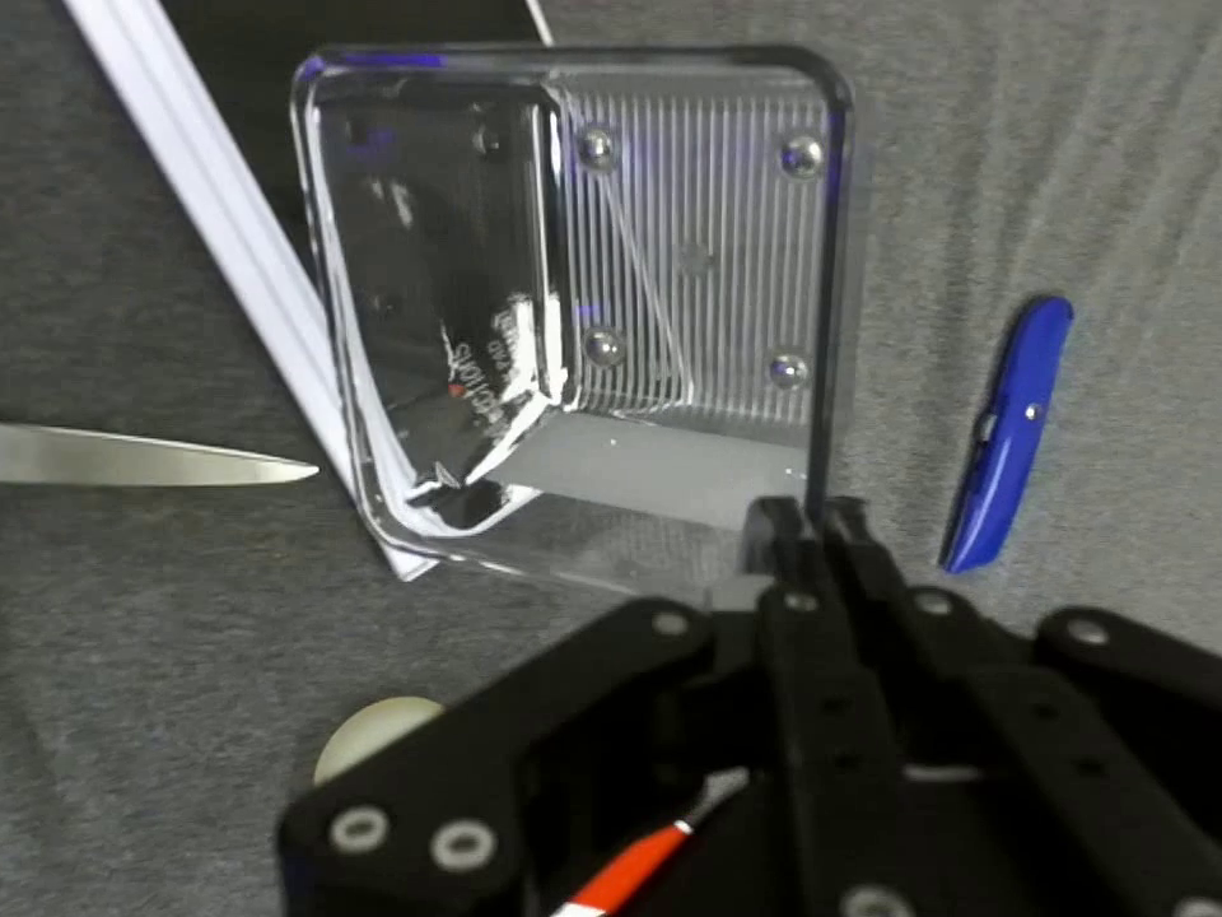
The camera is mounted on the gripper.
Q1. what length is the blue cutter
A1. roughly 14.1 cm

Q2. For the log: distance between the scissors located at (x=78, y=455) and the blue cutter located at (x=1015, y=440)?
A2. roughly 38.2 cm

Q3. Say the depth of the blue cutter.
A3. roughly 44.5 cm

